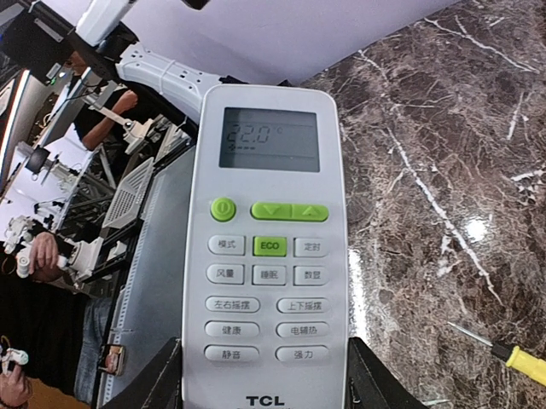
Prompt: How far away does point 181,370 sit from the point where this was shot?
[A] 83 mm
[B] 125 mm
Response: A

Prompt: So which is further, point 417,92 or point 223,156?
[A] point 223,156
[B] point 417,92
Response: B

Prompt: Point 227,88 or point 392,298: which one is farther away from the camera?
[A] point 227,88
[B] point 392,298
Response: B

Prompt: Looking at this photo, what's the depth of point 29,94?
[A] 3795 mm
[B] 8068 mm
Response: A

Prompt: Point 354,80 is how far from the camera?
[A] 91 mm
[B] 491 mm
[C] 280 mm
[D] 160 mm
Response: B

